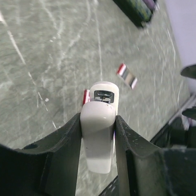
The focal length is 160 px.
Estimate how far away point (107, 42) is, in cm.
42.2
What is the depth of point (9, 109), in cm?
27.1
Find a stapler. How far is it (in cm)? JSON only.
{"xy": [99, 122], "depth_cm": 12.7}
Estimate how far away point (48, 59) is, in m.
0.32
